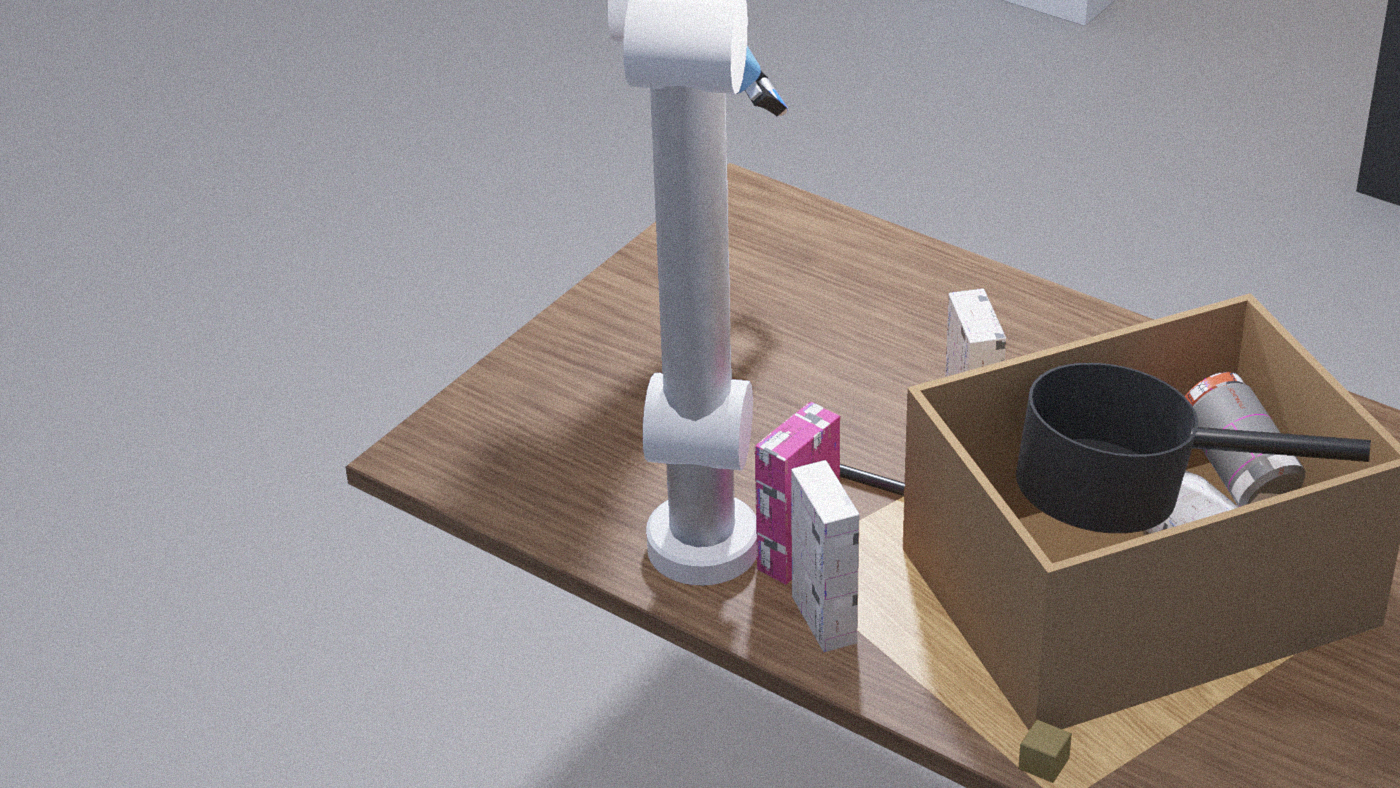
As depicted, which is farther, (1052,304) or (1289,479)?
(1052,304)

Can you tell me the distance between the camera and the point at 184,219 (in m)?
4.59

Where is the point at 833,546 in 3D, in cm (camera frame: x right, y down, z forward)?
(13.1, 15.0, 237.3)

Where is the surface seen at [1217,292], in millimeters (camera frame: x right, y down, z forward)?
(924, -181, 4310)

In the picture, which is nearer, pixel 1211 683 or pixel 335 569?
pixel 1211 683

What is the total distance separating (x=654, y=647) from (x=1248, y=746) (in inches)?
56.49

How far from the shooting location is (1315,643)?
8.009ft

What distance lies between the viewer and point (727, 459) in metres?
2.44

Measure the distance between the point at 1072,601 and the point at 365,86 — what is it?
3.00 meters

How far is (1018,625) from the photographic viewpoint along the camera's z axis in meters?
2.32

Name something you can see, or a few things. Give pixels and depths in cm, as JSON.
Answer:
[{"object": "jar", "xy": [1247, 414], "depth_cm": 242.7}, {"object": "cube", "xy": [1044, 751], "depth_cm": 229.5}]

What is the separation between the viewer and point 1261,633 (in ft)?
7.87

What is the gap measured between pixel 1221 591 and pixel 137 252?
8.883 feet

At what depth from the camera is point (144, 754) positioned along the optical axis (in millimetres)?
3502

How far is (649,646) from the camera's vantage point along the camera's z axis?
364.7cm

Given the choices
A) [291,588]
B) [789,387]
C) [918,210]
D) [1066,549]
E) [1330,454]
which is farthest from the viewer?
[918,210]

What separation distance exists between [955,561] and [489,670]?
1333mm

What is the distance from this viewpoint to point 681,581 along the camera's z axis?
2.54m
